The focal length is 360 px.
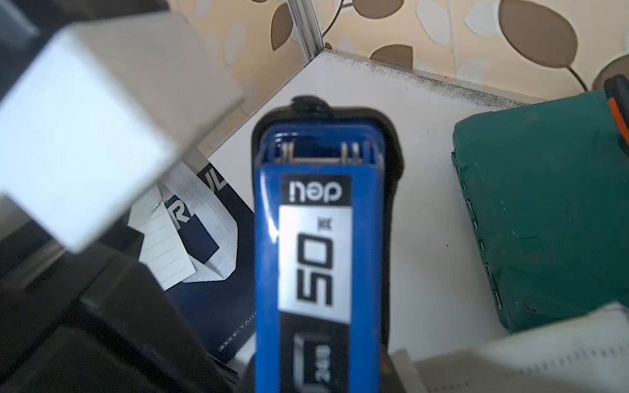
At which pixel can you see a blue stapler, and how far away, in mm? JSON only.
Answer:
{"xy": [314, 276], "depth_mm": 84}

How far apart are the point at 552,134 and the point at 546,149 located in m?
0.022

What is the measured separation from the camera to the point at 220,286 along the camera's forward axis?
350 mm

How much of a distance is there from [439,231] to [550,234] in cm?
11.6

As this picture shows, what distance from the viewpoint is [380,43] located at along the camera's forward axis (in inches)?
24.56

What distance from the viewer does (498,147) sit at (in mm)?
395

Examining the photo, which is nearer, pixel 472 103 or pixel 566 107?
pixel 566 107

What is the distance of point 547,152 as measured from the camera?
1.225ft

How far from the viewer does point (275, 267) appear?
0.084 metres

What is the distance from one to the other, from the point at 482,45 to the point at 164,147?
0.560m

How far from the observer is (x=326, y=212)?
0.270 feet

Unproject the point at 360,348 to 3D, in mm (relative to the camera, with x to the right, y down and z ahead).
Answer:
(11, 33, 86)

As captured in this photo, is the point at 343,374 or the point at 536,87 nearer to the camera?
the point at 343,374

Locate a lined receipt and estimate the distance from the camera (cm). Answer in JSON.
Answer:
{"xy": [163, 251], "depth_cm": 30.7}

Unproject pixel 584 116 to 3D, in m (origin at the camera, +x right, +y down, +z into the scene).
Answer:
(0.291, -0.082, 0.385)

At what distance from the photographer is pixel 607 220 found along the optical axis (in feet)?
1.042

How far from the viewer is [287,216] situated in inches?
3.23

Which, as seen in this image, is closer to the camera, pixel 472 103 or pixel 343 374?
pixel 343 374

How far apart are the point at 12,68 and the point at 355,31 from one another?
664mm
